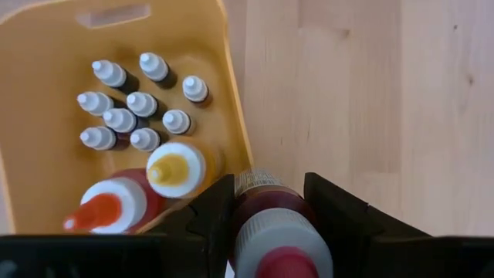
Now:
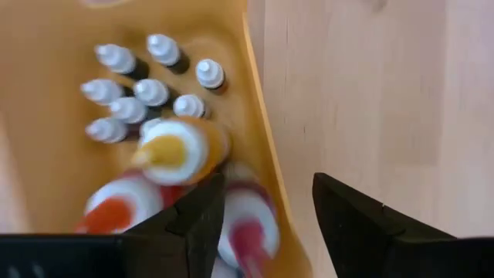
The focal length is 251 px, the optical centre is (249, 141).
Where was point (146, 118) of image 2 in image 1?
[135, 127]
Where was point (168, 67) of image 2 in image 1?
[157, 82]
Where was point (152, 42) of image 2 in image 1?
[143, 59]
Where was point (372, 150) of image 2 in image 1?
[342, 159]
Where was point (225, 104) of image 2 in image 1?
[209, 116]
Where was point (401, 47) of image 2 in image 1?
[365, 68]
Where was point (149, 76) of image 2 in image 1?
[139, 90]
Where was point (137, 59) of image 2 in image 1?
[127, 73]
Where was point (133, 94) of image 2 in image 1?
[123, 106]
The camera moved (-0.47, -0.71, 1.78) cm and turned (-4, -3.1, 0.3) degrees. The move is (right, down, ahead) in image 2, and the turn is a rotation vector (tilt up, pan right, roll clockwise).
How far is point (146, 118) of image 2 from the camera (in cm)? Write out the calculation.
Match in image 1: (135, 127)
Lens distortion: small
With the camera's turn undone = (135, 127) rotated by (4, 3.1, -0.3) degrees = (150, 110)
Disparity in y = 110 - 118 = -8 px, too small to triangulate
Depth ≈ 18.4 cm
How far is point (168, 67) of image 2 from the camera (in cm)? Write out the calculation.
Match in image 1: (157, 82)
Lens distortion: small
With the camera's turn undone = (157, 82) rotated by (4, 3.1, -0.3) degrees = (170, 65)
Disparity in x = 170 - 168 = 2 px, too small to triangulate
Depth ≈ 19.0 cm
